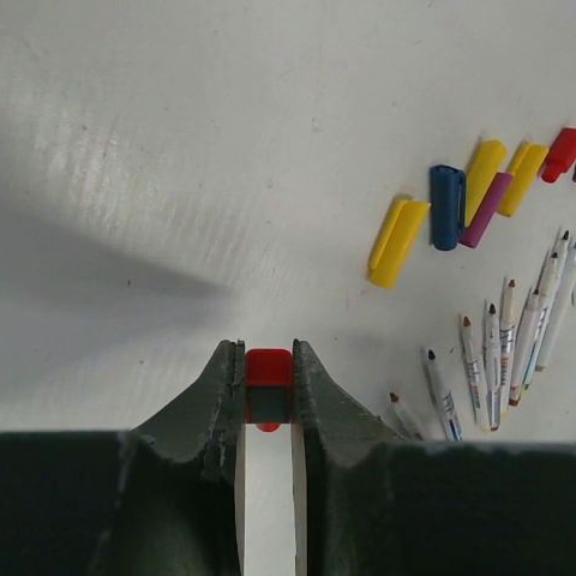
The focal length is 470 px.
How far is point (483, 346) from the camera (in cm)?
31.6
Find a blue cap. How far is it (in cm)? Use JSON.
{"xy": [448, 180], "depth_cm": 20.8}
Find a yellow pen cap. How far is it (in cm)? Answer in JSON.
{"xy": [406, 215], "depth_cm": 20.1}
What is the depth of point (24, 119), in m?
0.11
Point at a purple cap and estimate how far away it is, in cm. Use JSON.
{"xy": [472, 234], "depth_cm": 23.9}
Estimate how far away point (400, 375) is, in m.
0.26
